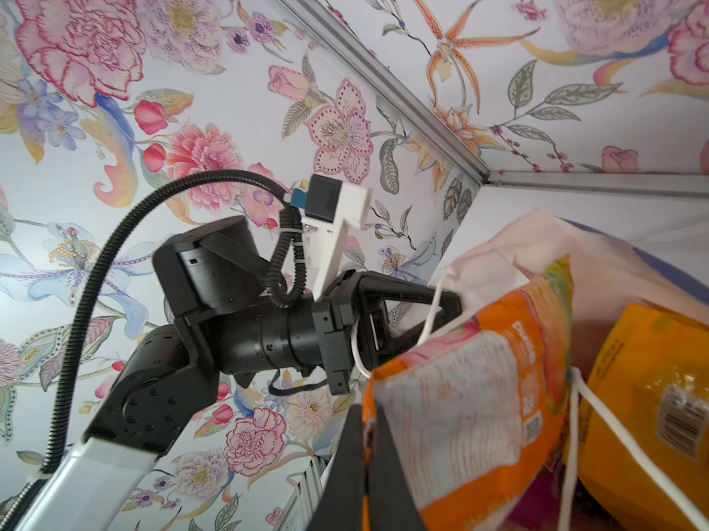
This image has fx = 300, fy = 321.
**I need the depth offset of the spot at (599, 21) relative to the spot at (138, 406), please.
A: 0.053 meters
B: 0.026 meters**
A

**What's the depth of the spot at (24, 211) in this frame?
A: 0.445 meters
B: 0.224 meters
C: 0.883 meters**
A

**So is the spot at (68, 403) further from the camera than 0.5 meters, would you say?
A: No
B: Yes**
A

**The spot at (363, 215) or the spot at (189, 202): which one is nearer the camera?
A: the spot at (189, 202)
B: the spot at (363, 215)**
B

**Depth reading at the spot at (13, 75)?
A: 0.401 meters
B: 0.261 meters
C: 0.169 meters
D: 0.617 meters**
A

